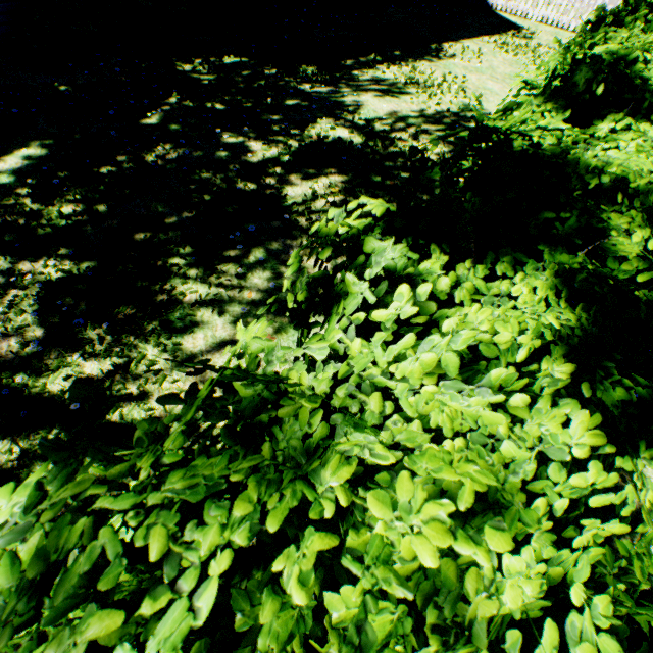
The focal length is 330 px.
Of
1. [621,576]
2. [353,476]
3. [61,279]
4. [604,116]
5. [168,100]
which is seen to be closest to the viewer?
[353,476]

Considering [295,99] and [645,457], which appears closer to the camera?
[645,457]

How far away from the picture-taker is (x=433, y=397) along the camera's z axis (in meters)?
1.01

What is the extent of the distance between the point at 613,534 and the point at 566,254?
9.81 feet

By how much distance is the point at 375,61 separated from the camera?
28.5 ft

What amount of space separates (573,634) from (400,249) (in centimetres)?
127

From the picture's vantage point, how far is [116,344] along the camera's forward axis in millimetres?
3596

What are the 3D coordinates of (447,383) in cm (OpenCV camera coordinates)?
(37, 17, 100)

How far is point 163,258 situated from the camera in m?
4.25

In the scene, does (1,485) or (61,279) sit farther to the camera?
(61,279)

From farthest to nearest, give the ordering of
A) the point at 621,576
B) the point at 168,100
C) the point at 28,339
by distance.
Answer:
the point at 168,100 → the point at 28,339 → the point at 621,576

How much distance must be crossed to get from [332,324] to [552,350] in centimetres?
83

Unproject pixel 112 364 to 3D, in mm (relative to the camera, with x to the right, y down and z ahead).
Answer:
(-2210, 396, 3375)

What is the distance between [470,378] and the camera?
117cm

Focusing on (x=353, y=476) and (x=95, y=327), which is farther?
(x=95, y=327)

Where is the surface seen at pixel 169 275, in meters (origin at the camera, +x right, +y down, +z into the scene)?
(-2.00, -0.65, 4.18)

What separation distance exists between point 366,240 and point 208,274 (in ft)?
11.6

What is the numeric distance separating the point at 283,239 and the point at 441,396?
13.4 ft

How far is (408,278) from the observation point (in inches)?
54.7

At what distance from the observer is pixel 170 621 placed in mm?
598

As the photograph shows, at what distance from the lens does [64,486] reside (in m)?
0.77

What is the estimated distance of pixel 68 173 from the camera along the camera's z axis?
5.16 meters

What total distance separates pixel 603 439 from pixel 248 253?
4.20 metres
